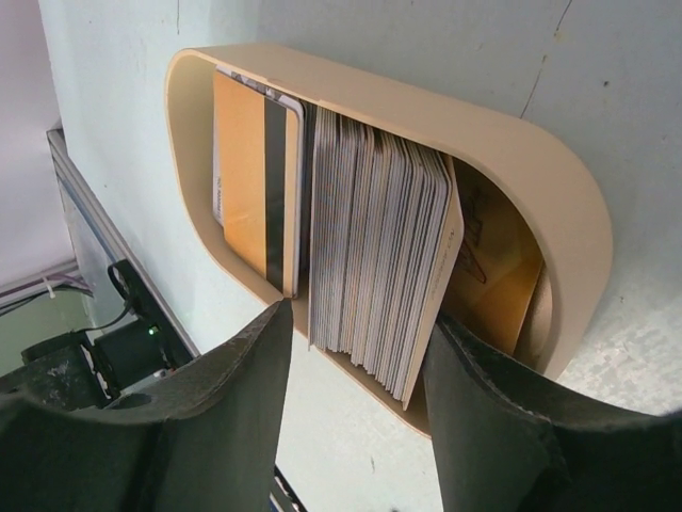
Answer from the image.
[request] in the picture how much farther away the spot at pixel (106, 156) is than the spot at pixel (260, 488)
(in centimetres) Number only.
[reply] 35.6
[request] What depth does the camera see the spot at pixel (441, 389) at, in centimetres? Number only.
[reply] 10.8
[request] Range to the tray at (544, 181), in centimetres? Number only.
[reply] 10.5
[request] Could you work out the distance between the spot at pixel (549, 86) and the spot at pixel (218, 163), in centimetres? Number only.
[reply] 14.4
